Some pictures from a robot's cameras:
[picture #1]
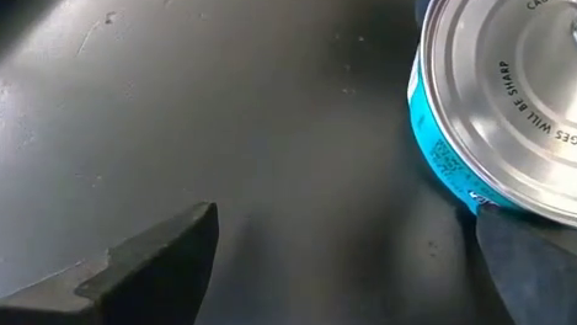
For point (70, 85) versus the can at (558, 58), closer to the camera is the can at (558, 58).
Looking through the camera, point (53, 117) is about 15.2 cm away.
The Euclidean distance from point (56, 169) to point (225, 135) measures 6.2 cm.
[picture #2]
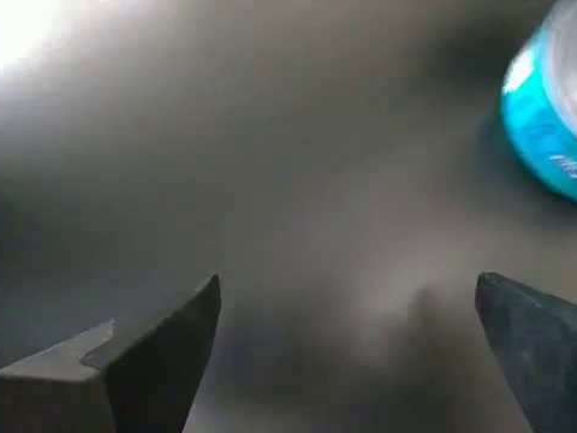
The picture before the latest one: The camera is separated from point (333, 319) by 11.9 cm.
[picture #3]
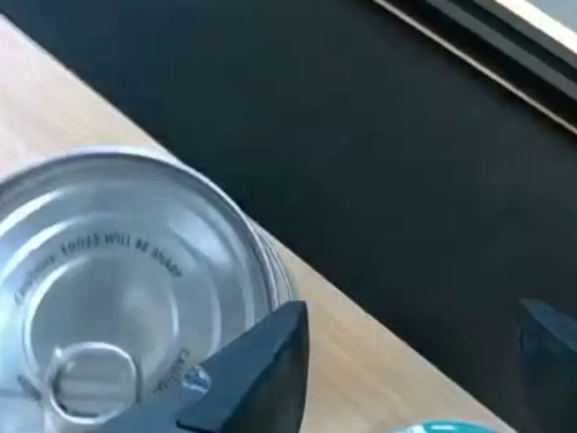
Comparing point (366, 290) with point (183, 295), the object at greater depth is point (366, 290).
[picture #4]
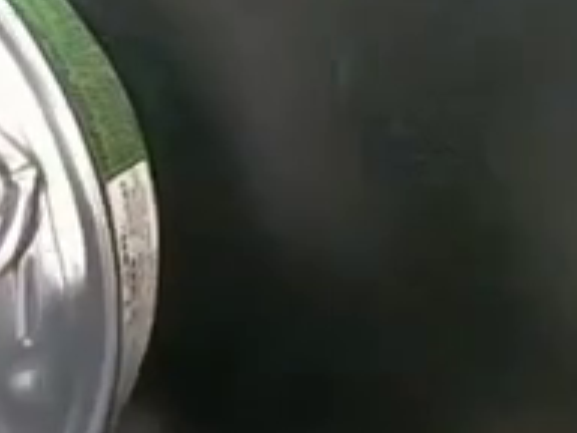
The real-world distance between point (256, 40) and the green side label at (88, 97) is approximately 2.8 cm.
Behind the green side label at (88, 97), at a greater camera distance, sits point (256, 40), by 2.1 cm.
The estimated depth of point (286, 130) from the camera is 12.3 cm.
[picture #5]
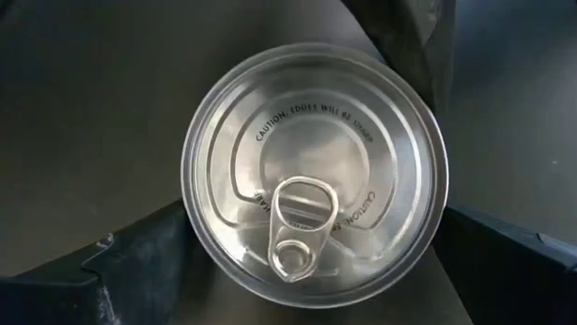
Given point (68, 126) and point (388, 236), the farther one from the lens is point (68, 126).
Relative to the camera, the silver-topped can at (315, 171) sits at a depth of 9.8 cm.
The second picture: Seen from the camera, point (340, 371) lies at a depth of 13.8 cm.
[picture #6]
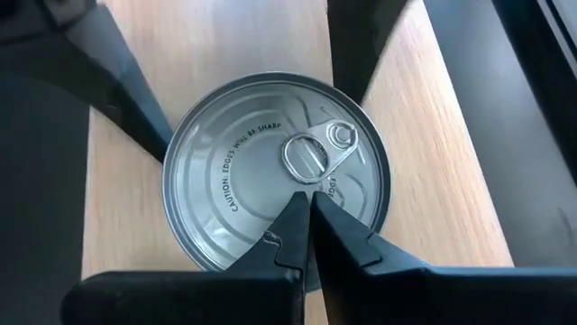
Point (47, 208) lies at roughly 16.3 cm from the camera.
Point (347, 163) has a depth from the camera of 11.1 cm.
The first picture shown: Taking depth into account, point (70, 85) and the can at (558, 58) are 16.0 cm apart.
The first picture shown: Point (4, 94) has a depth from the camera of 15.7 cm.
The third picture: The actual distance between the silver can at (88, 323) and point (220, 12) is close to 17.2 cm.
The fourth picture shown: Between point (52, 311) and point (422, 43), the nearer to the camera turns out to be point (52, 311).
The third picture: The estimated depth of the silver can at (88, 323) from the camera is 15.0 cm.
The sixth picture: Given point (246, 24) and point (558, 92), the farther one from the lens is point (558, 92).
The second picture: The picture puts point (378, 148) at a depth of 15.8 cm.
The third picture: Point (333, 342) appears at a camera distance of 17.7 cm.
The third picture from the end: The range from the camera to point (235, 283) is 12.5 cm.
